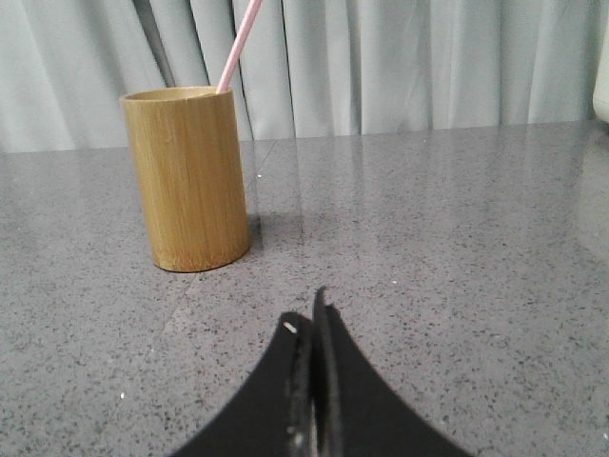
Input: Teleop here, how wide is the bamboo holder at (187, 177) so I can set the jaws?
Output: The width across the bamboo holder at (187, 177) works out to 7.5 centimetres.
Input: How long does the bamboo holder at (187, 177) measure from end to end?
Output: In the real world, the longest dimension of the bamboo holder at (187, 177) is about 15.0 centimetres.
Input: What's the camera depth reading for the bamboo holder at (187, 177)?
Output: The estimated depth of the bamboo holder at (187, 177) from the camera is 33.3 centimetres.
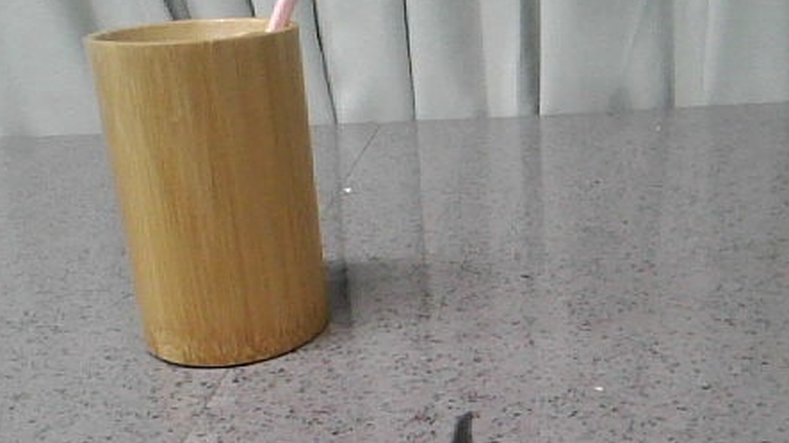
Input: Teleop here, how wide is the bamboo cylinder at (212, 191) so I can set the jaws?
Output: The width across the bamboo cylinder at (212, 191) works out to 7.6 centimetres.
Input: How long does the bamboo cylinder at (212, 191) measure from end to end?
Output: In the real world, the longest dimension of the bamboo cylinder at (212, 191) is about 15.0 centimetres.
Input: What's the camera depth reading for the bamboo cylinder at (212, 191)?
Output: The estimated depth of the bamboo cylinder at (212, 191) from the camera is 33.1 centimetres.
